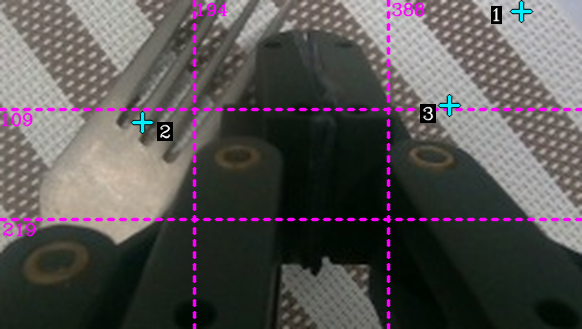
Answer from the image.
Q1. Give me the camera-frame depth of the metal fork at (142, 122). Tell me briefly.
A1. About 10.5 cm from the camera.

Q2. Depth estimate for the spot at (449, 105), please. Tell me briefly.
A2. 11.4 cm or so.

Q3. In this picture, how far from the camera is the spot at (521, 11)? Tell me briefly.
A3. Roughly 11.7 cm.

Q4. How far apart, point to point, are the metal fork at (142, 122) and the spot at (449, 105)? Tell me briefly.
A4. My estimate is 6.3 cm.

